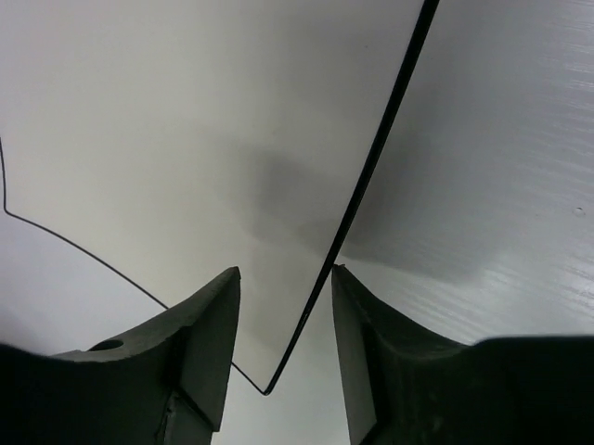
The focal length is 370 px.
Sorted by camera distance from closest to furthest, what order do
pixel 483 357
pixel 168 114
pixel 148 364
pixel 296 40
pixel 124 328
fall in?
pixel 483 357 < pixel 148 364 < pixel 296 40 < pixel 168 114 < pixel 124 328

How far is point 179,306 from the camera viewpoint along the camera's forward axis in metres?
0.101

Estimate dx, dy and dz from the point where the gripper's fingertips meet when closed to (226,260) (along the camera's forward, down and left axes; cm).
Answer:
(3.7, -0.1, 3.1)

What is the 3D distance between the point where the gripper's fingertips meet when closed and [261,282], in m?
0.035

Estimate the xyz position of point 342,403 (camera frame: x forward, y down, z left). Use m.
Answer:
(0.190, 0.093, -0.022)

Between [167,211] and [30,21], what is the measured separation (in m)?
0.114

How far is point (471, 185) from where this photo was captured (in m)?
0.116

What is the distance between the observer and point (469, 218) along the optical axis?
120 mm

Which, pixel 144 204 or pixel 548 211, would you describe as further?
pixel 144 204

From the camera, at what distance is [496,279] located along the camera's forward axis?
125 millimetres

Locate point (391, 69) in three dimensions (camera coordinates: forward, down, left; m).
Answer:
(0.112, -0.048, -0.028)

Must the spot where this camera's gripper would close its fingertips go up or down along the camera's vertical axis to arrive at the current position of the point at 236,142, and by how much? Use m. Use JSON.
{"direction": "up", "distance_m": 0.053}

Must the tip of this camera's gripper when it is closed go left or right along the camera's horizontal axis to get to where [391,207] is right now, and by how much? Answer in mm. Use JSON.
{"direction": "right", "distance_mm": 38}

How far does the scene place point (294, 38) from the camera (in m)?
0.121

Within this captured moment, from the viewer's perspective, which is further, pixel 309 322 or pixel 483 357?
pixel 309 322

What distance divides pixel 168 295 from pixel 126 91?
4.78 inches

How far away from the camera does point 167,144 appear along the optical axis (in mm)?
171

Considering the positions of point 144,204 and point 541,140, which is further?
point 144,204

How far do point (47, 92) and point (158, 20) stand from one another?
97 mm

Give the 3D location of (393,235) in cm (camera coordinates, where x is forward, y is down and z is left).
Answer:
(13.6, 0.4, -3.5)

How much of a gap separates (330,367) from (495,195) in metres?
0.116

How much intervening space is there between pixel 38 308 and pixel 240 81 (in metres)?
0.340

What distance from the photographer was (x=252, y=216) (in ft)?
0.539

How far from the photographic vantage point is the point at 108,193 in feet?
0.692

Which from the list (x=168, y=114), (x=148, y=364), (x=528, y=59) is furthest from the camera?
(x=168, y=114)

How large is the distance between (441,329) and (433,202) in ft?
0.176

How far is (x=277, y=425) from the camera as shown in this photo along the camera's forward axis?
9.14 inches
